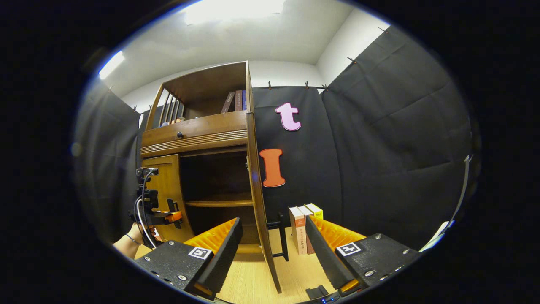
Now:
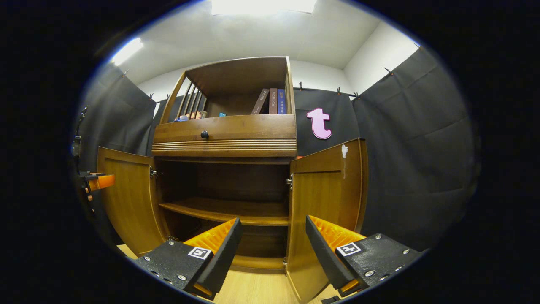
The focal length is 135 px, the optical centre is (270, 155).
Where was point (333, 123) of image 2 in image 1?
[302, 115]
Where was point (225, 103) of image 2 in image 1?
[200, 108]
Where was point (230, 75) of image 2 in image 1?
[201, 83]
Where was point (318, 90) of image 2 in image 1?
[286, 86]
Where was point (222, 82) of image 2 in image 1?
[195, 89]
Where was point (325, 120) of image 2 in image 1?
[293, 114]
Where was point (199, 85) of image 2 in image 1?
[176, 94]
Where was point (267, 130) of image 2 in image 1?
[228, 124]
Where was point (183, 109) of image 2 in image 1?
[164, 117]
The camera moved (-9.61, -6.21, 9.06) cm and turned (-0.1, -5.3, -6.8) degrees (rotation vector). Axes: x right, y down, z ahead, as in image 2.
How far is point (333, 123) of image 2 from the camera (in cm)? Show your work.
Same point in image 1: (302, 115)
Lens distortion: too large to triangulate
Depth: about 103.3 cm
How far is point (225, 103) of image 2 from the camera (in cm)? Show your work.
Same point in image 1: (200, 108)
Lens distortion: too large to triangulate
Depth: about 89.6 cm
